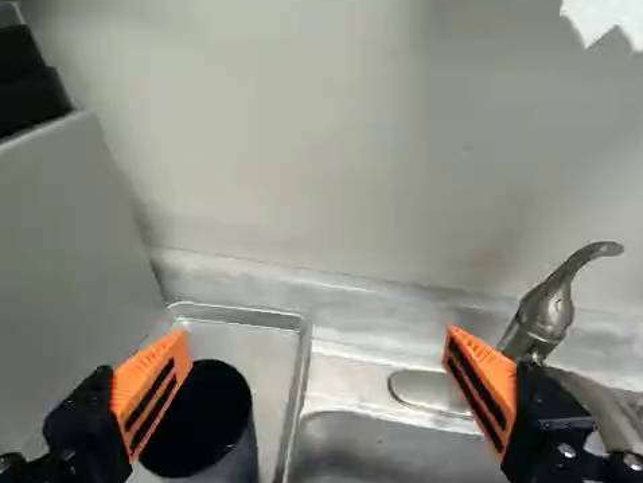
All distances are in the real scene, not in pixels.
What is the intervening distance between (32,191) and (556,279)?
0.473 metres

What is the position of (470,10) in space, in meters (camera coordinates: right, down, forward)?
(0.126, -0.197, 0.288)

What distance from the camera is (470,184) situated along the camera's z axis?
0.376 meters

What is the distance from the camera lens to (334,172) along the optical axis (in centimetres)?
39.2

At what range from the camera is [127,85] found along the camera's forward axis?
1.209 ft

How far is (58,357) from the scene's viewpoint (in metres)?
0.300

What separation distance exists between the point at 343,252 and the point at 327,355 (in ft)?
0.521

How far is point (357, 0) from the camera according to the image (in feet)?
0.969

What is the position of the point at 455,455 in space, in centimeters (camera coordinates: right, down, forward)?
(18.2, 29.1, 42.3)

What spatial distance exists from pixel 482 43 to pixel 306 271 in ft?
1.083

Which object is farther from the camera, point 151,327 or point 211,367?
point 151,327

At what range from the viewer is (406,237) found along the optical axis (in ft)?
1.404

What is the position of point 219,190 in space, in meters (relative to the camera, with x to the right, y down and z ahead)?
(-0.136, -0.067, 0.430)

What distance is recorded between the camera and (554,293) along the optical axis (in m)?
0.315

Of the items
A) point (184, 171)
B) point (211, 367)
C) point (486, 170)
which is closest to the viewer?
point (211, 367)

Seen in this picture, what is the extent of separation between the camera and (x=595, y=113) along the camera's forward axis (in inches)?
12.49

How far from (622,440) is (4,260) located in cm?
46.2

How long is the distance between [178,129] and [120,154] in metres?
0.099

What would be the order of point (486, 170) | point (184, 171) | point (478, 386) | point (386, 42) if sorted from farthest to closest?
point (184, 171), point (486, 170), point (386, 42), point (478, 386)

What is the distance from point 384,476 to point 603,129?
528mm

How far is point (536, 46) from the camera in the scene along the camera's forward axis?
0.969 ft

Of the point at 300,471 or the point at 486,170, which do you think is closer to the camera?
the point at 486,170
